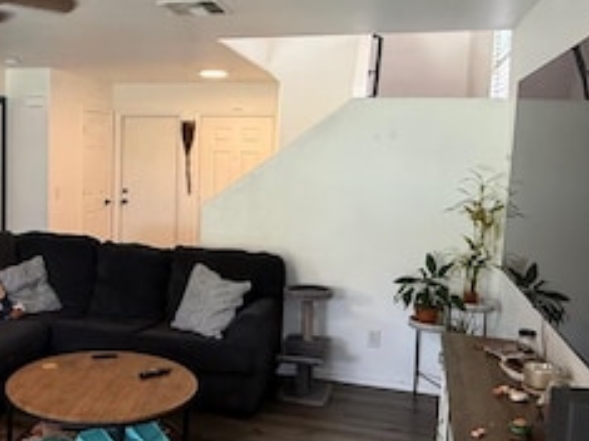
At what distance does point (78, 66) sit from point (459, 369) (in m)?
4.94

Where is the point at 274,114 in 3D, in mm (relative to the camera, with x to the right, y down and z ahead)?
(-282, -1223, 7677)

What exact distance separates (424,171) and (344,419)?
1.65 meters

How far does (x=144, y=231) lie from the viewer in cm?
801

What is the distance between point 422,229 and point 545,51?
149 centimetres

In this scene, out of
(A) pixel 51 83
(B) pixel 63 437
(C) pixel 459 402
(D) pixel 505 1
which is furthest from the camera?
(A) pixel 51 83

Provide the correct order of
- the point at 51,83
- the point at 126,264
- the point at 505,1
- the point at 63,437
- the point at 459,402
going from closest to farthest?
the point at 459,402
the point at 63,437
the point at 505,1
the point at 126,264
the point at 51,83

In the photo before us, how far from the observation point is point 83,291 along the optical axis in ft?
14.6

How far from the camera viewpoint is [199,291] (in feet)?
13.8

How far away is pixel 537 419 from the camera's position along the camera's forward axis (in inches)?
90.4

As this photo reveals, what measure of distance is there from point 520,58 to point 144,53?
289 cm

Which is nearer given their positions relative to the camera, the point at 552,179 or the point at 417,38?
the point at 552,179

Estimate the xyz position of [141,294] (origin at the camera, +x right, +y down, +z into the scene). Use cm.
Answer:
(-105, 50, 439)

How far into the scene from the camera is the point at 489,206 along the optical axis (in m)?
4.46

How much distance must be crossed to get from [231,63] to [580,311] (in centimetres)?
456

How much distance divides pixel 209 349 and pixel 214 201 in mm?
1280

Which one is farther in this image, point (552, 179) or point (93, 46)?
point (93, 46)

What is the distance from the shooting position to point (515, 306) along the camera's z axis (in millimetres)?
3817

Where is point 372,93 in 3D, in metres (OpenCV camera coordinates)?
(0.63, -1.12, 6.06)

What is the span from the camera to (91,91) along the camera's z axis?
729 centimetres

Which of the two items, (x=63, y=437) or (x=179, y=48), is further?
(x=179, y=48)

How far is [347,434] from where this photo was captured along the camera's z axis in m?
3.83

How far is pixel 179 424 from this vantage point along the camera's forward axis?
12.2ft
